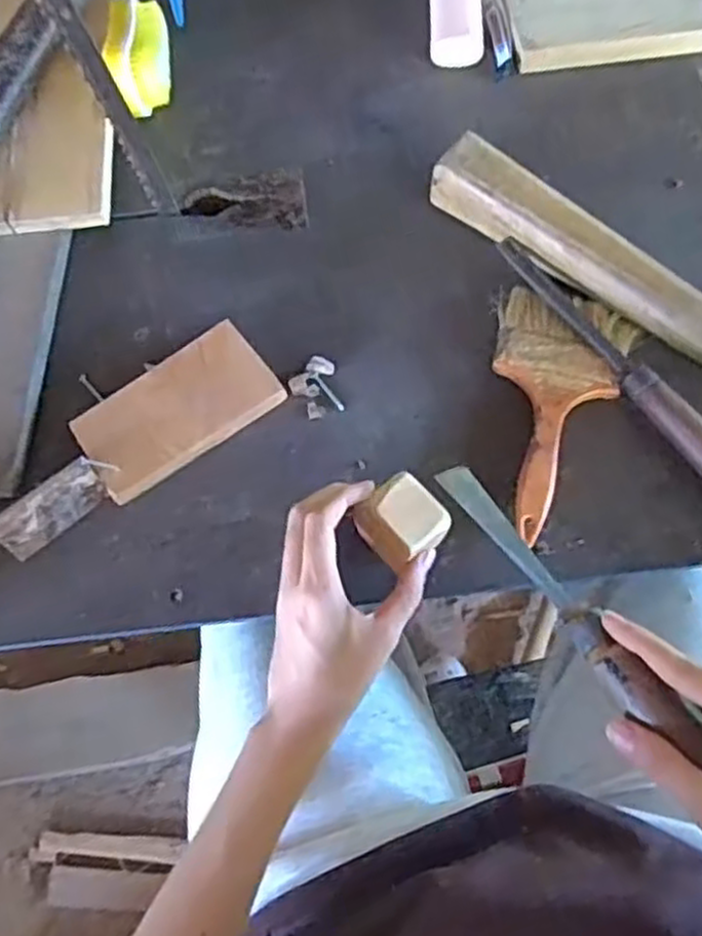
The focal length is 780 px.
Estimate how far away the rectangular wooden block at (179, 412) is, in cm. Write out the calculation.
Opposite edges: (88, 458), (254, 349)
True span ≈ 13.7 cm
Span in pixels = √((254 - 88)² + (458 - 349)²) = 199 px
Distance = focal length · true span / span in pixels = 780 · 13.7 / 199 = 53.7 cm
